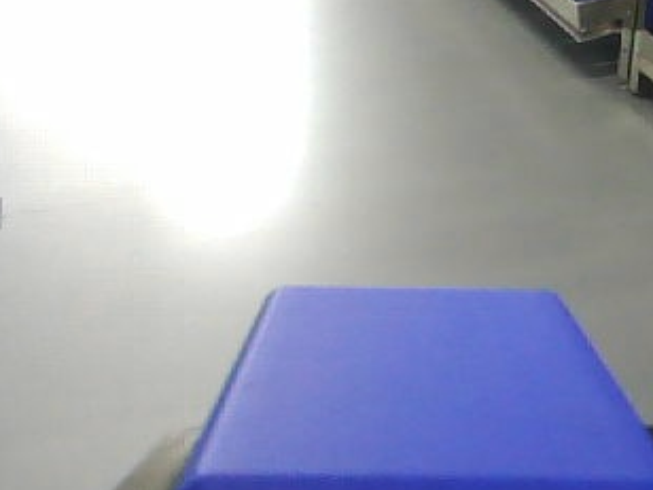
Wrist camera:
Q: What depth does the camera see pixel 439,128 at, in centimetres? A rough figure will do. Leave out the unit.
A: 249
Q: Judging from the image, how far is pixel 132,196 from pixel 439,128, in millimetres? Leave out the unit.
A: 732
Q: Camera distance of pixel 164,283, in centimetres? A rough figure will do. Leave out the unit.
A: 199
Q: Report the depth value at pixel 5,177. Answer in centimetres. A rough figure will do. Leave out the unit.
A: 241
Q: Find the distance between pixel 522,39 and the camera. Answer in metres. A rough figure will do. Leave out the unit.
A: 2.93
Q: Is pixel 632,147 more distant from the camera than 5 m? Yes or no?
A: No
